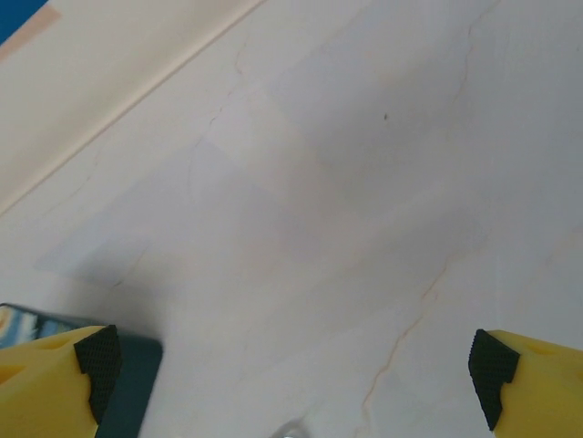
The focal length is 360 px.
camera range to pixel (160, 151) (cm): 39.4
distance from camera to pixel (64, 338) (cm): 8.4
pixel (555, 67) z-depth (cm): 23.6
spatial distance pixel (307, 83) to pixel (555, 67) (cm): 19.0
